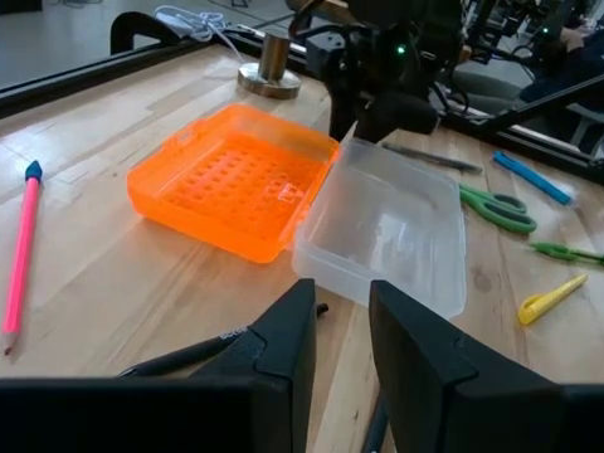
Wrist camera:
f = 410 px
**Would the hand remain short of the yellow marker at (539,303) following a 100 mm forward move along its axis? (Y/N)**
Y

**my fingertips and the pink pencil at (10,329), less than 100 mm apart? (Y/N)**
N

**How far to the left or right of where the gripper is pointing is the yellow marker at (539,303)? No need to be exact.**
191 mm to the right

